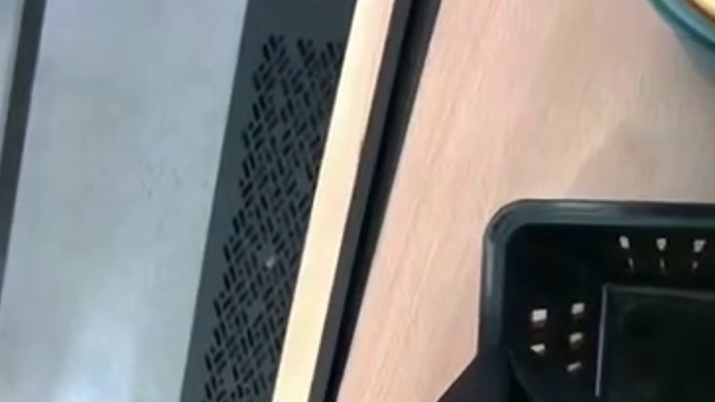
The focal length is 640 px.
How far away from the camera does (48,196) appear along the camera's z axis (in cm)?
160.9

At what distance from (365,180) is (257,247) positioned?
0.395 m

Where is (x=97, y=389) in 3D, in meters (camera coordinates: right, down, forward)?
(-0.587, 0.431, 1.501)

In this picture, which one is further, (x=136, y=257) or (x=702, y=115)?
(x=136, y=257)

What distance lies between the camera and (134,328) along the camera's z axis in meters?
1.457

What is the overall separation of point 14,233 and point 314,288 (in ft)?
5.332

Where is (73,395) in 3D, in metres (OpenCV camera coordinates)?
(-0.652, 0.453, 1.533)

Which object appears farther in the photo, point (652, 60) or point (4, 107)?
point (4, 107)

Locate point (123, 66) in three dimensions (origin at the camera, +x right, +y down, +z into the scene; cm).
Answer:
(-50.7, -29.2, 151.8)

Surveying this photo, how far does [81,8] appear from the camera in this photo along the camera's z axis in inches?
62.59

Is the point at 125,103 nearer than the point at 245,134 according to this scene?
No

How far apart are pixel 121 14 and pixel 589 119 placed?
1524 mm

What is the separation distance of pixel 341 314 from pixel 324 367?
0.021 meters

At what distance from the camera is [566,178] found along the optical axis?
17.3 cm

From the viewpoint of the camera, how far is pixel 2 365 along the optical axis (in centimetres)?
165.3

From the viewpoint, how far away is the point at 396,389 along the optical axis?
192 mm

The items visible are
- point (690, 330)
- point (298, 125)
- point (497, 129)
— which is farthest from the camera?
point (298, 125)

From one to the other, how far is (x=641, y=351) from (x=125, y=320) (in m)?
1.461

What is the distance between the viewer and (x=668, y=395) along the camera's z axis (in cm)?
14.7

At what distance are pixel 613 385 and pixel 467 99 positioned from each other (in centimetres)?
9.1

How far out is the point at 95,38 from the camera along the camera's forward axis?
5.133 ft

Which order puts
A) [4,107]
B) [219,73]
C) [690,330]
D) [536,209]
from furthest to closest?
[4,107] → [219,73] → [690,330] → [536,209]

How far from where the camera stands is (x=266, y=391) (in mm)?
590
